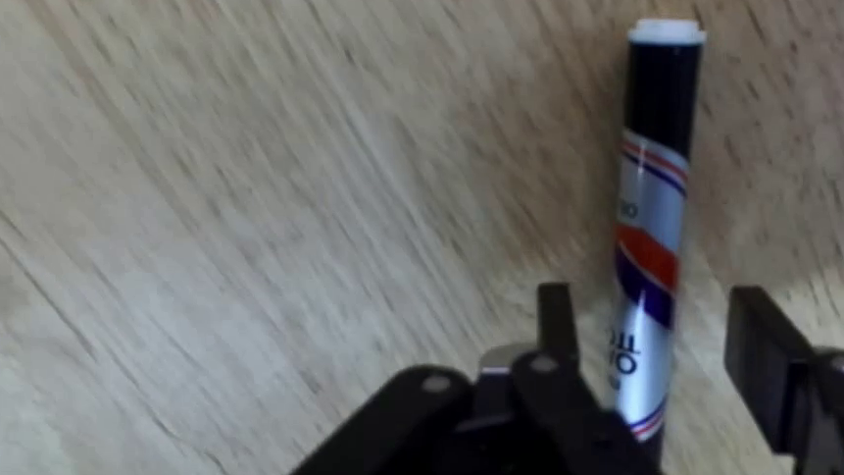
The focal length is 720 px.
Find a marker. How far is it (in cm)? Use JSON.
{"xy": [666, 40], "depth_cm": 15.3}
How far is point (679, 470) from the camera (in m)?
0.203
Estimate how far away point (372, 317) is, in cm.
18.9
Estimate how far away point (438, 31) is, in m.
0.164
